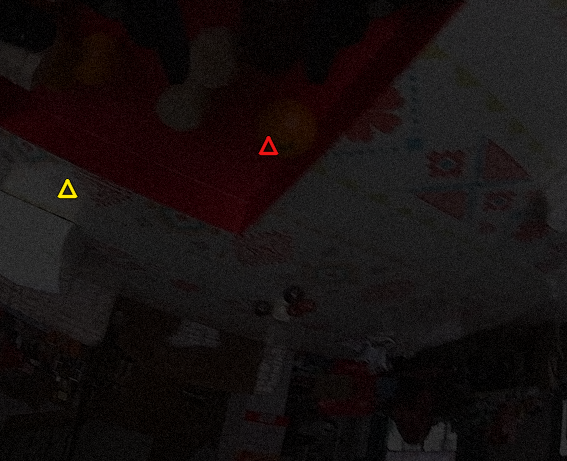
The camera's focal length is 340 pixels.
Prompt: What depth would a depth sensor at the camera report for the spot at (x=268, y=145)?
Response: 19.3 centimeters.

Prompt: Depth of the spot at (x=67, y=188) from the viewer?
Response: 33.4 centimeters.

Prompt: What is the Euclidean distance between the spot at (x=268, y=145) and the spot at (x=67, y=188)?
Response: 27.5 centimeters.

